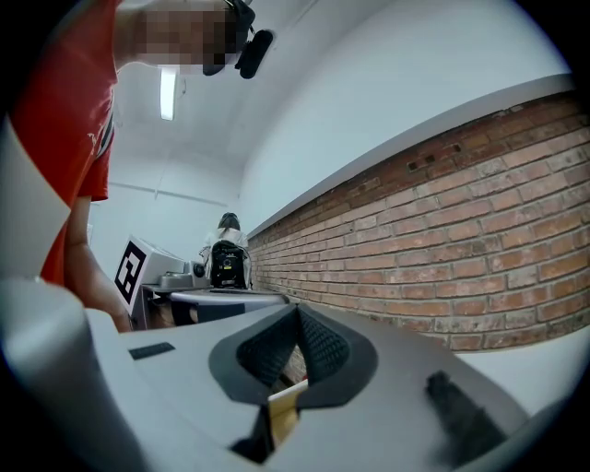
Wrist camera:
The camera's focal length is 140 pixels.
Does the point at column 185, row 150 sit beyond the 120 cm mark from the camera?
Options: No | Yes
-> Yes
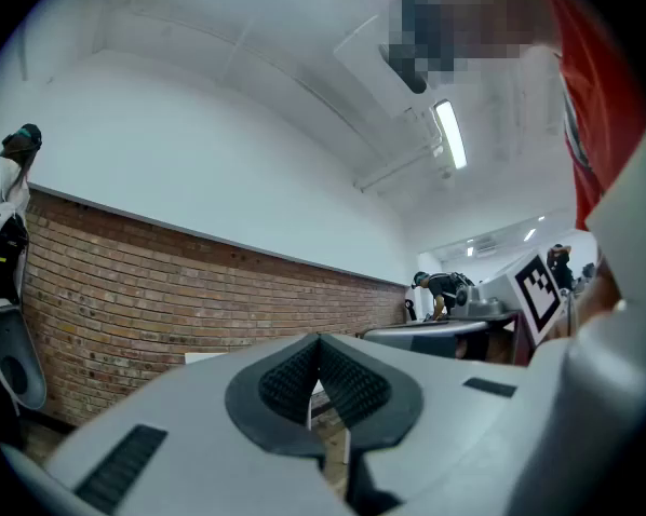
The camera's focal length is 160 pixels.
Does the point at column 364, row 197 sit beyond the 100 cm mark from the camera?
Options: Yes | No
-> Yes
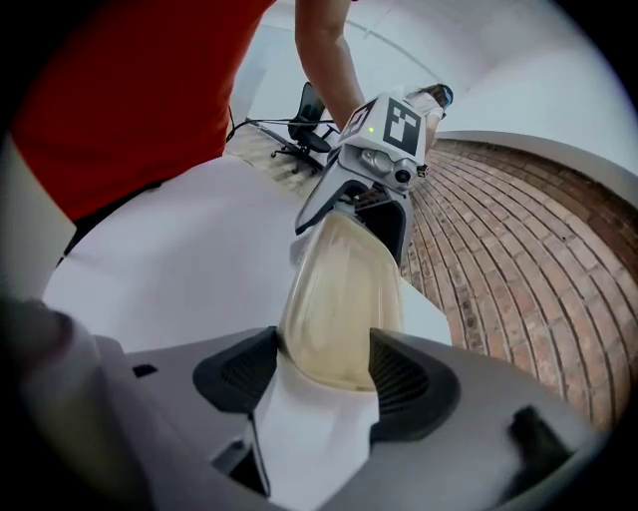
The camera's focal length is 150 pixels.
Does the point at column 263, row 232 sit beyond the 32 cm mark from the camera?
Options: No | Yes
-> No
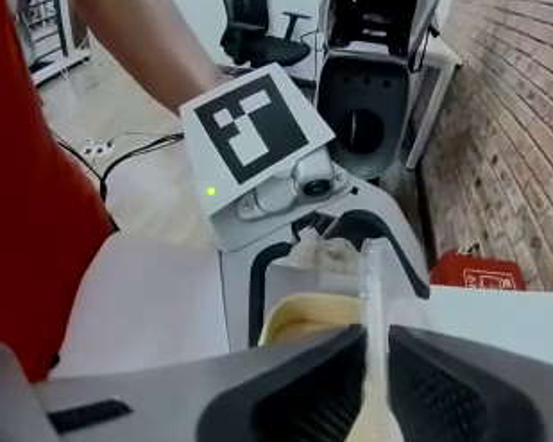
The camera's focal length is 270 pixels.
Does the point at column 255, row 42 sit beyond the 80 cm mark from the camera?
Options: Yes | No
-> Yes
